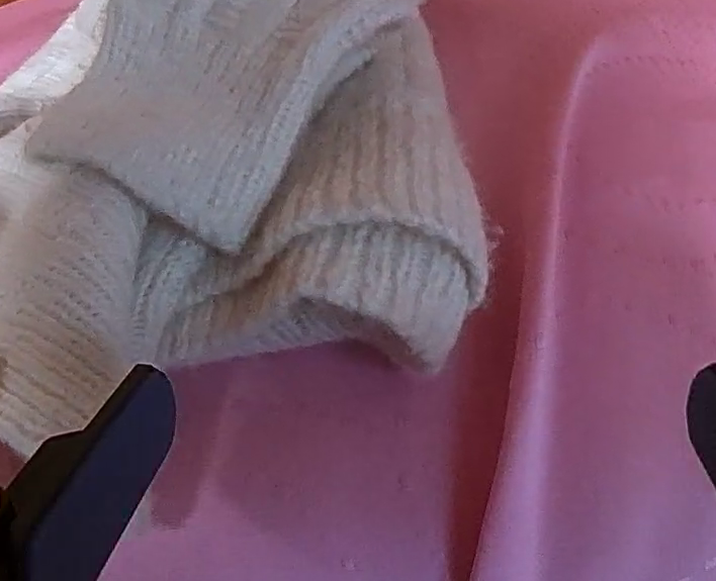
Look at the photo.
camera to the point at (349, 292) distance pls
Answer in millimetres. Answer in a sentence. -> In this image, the depth of the point at (349, 292) is roughly 146 millimetres.
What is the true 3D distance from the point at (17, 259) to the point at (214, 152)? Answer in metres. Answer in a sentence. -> The straight-line distance between the point at (17, 259) and the point at (214, 152) is 0.063 metres.
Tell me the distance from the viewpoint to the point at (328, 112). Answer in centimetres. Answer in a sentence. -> From where the picture was taken, the point at (328, 112) is about 17.7 centimetres away.
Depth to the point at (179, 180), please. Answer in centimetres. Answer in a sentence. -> Measured from the camera, the point at (179, 180) is 15.8 centimetres away.
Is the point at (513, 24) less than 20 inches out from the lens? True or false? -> true
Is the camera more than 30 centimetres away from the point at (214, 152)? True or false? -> false
